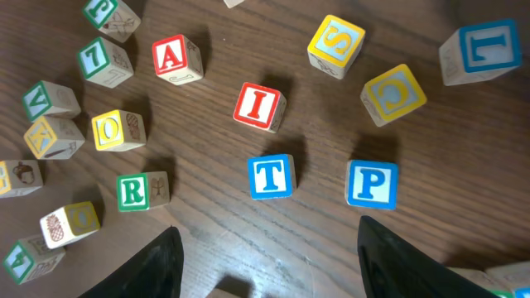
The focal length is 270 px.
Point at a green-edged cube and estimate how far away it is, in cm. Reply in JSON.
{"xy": [142, 187], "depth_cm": 21.7}
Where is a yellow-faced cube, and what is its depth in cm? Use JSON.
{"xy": [334, 49], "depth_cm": 18.6}
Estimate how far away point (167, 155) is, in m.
0.247
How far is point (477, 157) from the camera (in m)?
0.188
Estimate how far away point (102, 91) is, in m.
0.268
